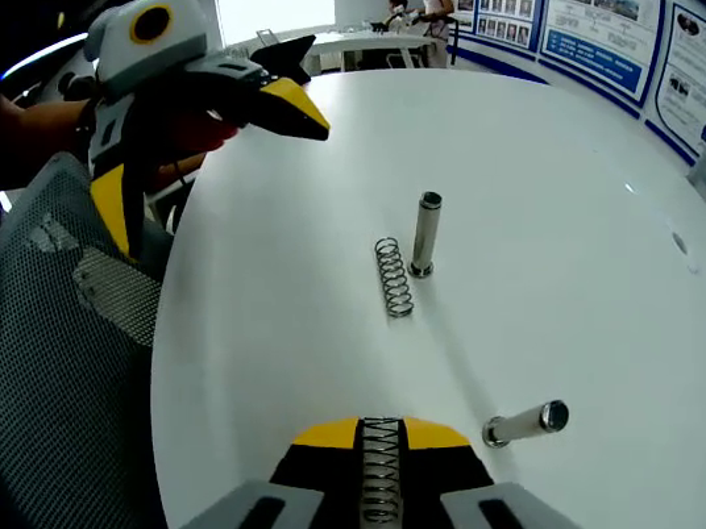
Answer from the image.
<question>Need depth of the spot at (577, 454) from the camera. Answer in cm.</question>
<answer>roughly 8.7 cm</answer>
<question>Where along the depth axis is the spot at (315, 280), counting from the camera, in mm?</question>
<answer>roughly 178 mm</answer>
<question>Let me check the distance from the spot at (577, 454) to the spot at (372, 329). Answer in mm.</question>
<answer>roughly 146 mm</answer>
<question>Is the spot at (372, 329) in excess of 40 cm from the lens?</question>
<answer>no</answer>
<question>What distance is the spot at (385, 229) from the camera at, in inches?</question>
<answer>roughly 7.9 in</answer>
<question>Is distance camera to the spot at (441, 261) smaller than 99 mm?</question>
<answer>no</answer>
